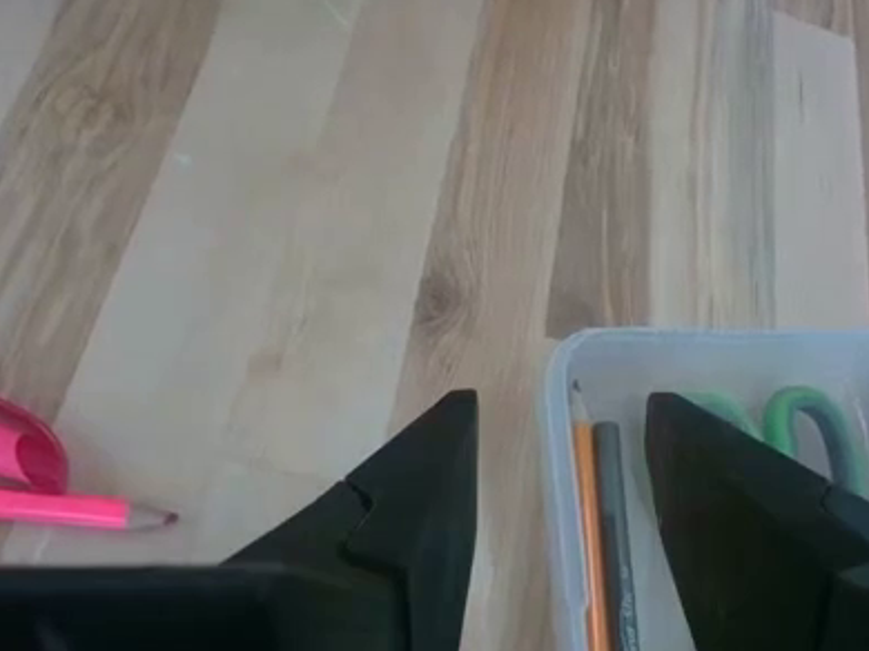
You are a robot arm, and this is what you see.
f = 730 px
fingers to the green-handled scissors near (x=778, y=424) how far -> ~0.152 metres
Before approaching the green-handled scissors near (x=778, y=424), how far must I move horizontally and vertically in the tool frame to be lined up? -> 0.080 metres right, 0.066 metres down
